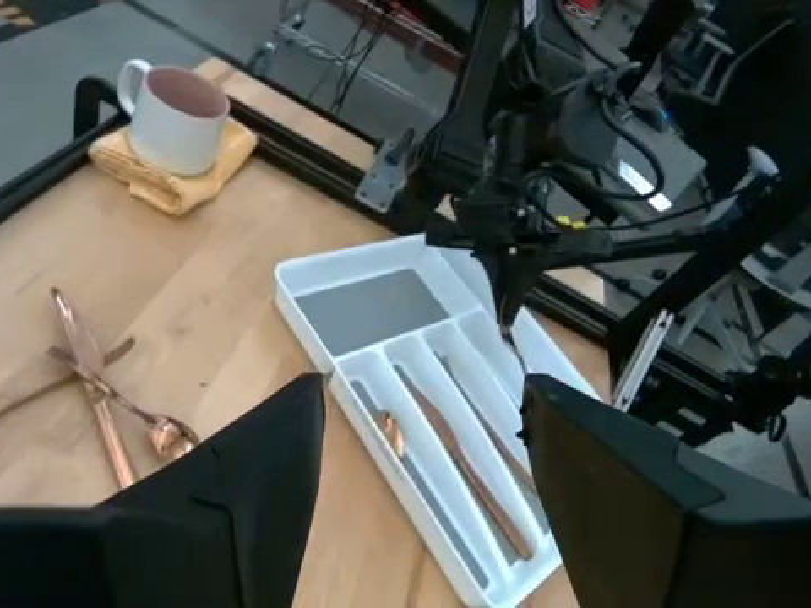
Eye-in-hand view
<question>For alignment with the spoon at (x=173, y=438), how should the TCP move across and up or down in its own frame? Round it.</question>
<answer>Move the gripper 19 centimetres to the left and 21 centimetres down.</answer>
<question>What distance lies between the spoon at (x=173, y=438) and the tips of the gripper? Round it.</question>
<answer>41 centimetres away.</answer>
